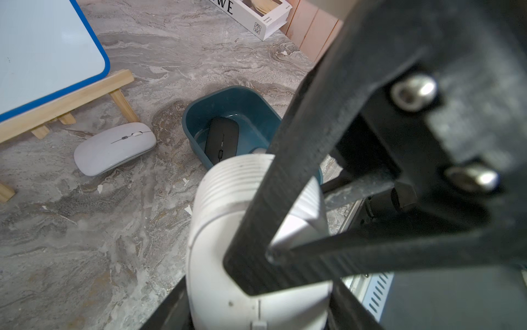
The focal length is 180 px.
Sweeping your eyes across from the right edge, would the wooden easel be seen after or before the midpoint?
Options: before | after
after

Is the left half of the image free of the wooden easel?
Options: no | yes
no

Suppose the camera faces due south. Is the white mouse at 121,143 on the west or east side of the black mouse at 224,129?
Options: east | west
east

